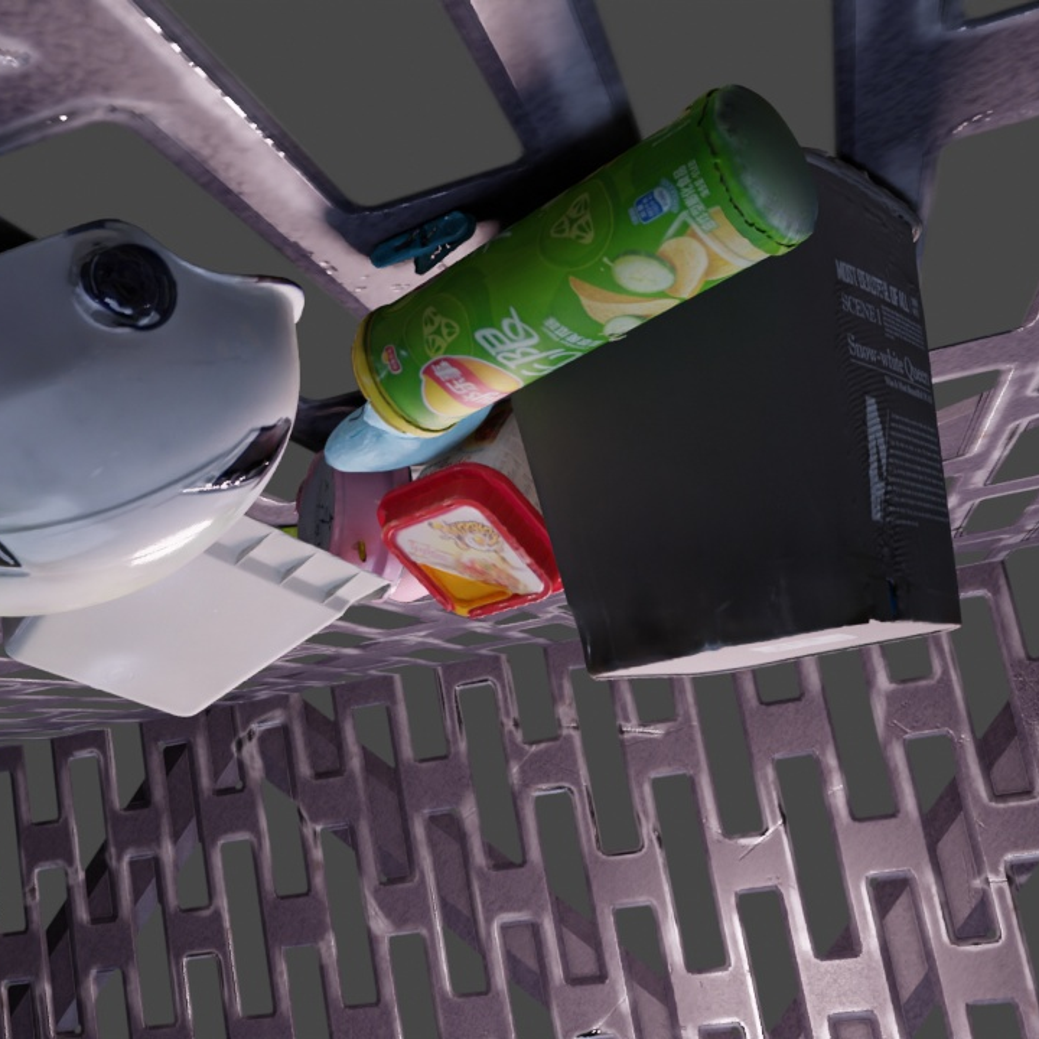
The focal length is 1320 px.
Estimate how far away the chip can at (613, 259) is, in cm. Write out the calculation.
Edges: (375, 415), (795, 142)
True size across the line of sight ≈ 22.4 cm
Apparent size = √((795 − 375)² + (415 − 142)²) = 501 px
Depth = focal length × true size ÷ apparent size = 1320 × 22.4 ÷ 501 = 59.0 cm
